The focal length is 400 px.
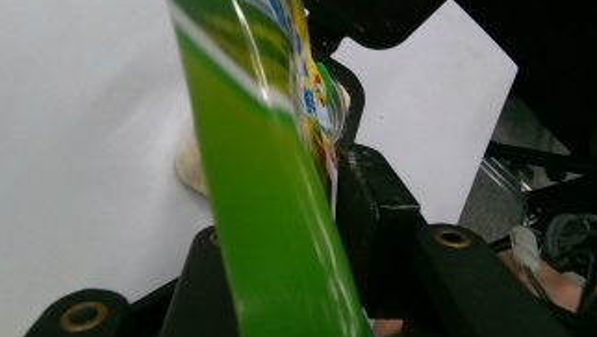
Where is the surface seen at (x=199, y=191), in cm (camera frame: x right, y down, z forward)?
(-6.1, 1.4, 24.2)

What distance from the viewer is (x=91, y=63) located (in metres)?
0.235

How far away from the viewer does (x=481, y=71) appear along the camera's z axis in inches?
16.28

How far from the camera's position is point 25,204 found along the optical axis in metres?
0.196

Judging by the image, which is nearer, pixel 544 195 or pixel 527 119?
pixel 544 195

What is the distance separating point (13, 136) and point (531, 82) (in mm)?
1427

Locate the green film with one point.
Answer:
(279, 226)

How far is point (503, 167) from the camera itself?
4.723 feet

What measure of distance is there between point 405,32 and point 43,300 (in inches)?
8.77

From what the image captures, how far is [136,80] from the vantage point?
0.806 feet

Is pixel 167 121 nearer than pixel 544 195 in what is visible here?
Yes

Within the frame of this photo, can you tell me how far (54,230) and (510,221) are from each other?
1.446 m

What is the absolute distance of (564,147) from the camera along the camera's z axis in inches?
62.15

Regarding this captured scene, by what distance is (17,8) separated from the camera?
22.4cm

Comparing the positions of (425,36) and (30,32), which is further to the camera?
(425,36)

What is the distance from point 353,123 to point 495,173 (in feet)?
4.485

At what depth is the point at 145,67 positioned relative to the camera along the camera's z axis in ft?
0.824

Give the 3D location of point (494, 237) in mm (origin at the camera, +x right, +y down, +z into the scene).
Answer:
(618, 221, 1313)
